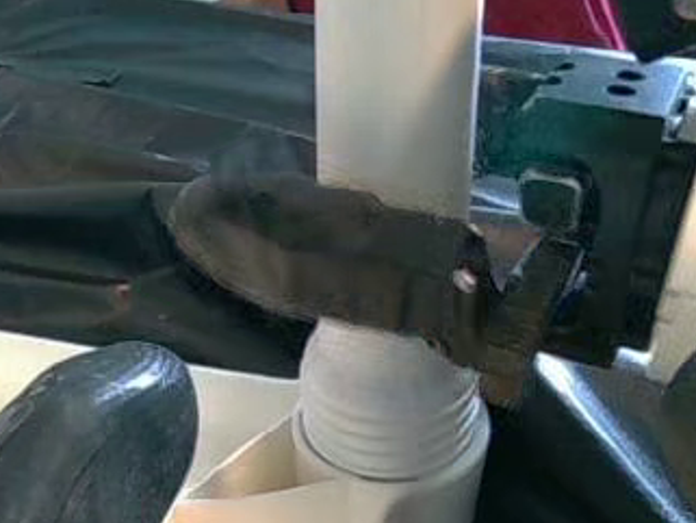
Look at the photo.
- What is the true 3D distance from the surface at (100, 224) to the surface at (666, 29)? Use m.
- Approximately 0.236 m.
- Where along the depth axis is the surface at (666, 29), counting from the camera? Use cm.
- Approximately 14.0 cm.
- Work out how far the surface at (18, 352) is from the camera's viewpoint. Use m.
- Approximately 0.241 m.
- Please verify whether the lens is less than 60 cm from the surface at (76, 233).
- Yes.
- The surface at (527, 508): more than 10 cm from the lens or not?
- Yes.
